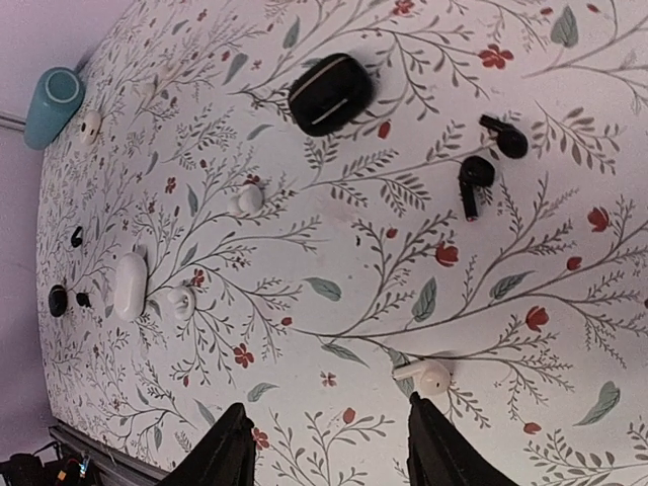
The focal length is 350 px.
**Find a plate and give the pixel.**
no plate visible

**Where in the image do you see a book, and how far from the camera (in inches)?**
not in the image

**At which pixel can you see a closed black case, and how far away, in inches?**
(x=329, y=93), 7 inches

